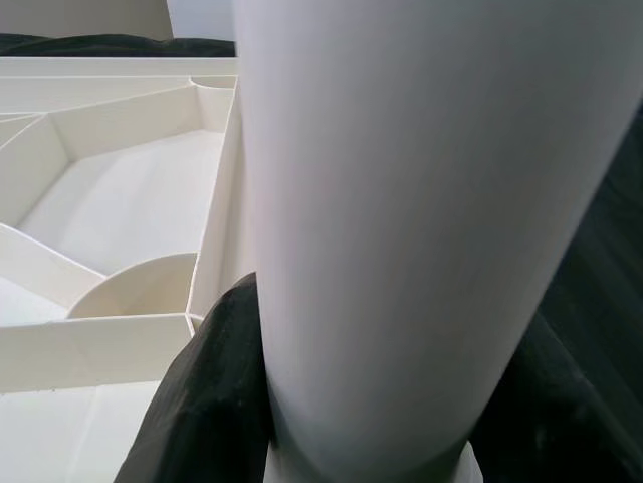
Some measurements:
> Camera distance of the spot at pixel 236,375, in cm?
roughly 5.7 cm
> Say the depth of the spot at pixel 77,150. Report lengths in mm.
roughly 367 mm
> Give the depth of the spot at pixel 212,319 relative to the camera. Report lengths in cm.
roughly 6.6 cm
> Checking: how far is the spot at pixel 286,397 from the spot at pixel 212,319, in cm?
roughly 1.7 cm
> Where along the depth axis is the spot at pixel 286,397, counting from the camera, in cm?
roughly 6.0 cm
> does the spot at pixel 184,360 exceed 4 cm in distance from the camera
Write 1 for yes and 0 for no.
1
